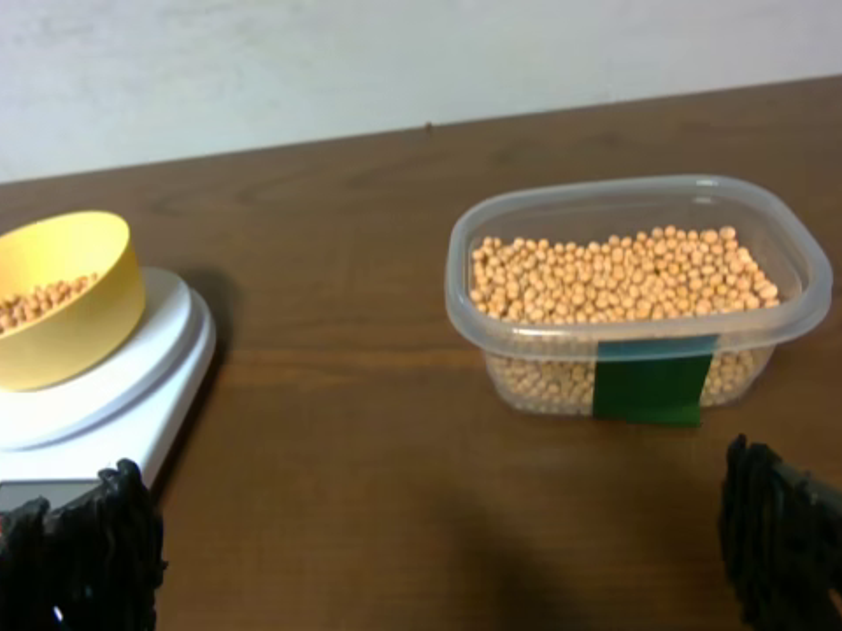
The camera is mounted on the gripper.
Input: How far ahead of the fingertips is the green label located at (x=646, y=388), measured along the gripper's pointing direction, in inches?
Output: Approx. 5.6in.
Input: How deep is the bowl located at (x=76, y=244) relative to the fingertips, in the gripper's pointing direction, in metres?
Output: That'd be 0.261m.
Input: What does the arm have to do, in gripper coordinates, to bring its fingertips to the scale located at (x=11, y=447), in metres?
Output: Go 0.213m left, 0.112m down and 0.161m forward.
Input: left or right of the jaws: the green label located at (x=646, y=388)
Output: From what I can see, right.
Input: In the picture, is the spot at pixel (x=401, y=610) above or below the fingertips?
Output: The spot at pixel (x=401, y=610) appears below the fingertips in the picture.
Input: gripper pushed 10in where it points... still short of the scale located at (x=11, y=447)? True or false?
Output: False.
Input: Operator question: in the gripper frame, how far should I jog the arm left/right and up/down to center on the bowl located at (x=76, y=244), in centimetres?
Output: Go 21.7cm left and 3.5cm down.
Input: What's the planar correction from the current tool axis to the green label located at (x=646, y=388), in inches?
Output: Go 3.8in right and 2.5in down.
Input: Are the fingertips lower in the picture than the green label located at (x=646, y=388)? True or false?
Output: True.
